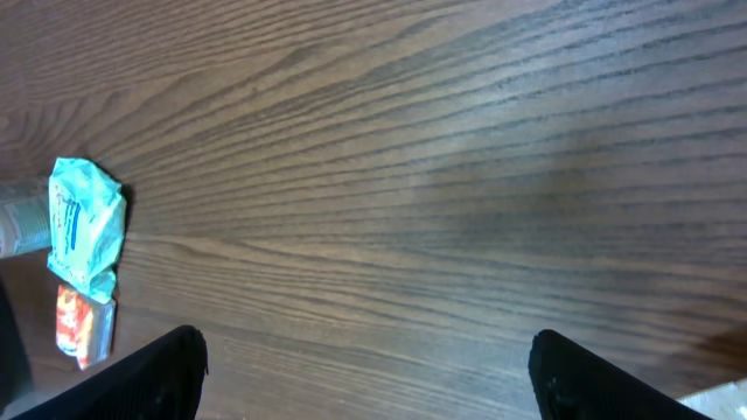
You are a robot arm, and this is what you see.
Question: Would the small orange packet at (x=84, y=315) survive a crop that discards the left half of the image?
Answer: no

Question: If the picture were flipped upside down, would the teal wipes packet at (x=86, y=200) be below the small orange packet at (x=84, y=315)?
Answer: yes

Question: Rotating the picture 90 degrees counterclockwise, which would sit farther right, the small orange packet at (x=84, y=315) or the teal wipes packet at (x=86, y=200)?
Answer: the small orange packet

